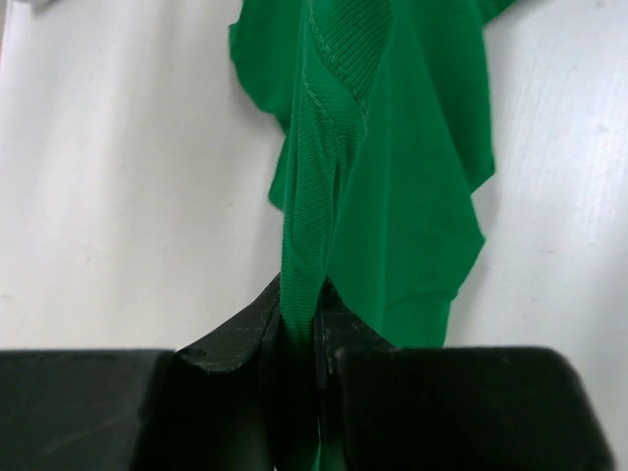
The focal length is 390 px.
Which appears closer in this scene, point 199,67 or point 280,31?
point 280,31

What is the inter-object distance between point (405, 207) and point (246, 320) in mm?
182

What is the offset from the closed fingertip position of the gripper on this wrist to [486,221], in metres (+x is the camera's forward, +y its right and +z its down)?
(0.130, 0.129, -0.031)

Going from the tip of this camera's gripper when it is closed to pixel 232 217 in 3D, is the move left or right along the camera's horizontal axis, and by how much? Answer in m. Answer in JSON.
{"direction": "left", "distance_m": 0.070}

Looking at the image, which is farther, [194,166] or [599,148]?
[194,166]

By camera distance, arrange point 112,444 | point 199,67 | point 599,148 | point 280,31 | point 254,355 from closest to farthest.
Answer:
point 112,444
point 254,355
point 599,148
point 280,31
point 199,67

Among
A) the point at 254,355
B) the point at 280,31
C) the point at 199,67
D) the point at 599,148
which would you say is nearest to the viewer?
the point at 254,355

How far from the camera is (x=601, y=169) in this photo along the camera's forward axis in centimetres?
25.7

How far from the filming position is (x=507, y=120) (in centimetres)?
27.5

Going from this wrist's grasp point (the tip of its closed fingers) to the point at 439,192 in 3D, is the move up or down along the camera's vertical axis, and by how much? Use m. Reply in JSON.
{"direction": "up", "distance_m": 0.049}

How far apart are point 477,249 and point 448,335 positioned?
0.221 feet

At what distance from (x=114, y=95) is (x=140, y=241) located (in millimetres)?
154

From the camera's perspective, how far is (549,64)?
267 millimetres

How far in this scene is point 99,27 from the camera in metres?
0.40

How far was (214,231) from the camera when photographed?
350mm

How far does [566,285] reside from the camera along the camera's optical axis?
10.35 inches

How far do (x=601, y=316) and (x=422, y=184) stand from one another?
0.493 feet

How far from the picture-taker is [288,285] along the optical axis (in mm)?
100

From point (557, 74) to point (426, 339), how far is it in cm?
20.8

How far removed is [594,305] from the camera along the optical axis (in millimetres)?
258

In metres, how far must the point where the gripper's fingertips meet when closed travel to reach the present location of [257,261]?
0.19

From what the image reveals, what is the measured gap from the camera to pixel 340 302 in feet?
0.36

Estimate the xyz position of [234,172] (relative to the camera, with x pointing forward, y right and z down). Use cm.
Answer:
(34.5, -7.4, -6.2)

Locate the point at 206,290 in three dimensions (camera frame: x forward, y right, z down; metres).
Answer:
(0.352, -0.101, 0.046)

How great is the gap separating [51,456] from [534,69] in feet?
1.08

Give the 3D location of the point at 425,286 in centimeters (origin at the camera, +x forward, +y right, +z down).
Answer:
(26.9, 7.6, 3.1)
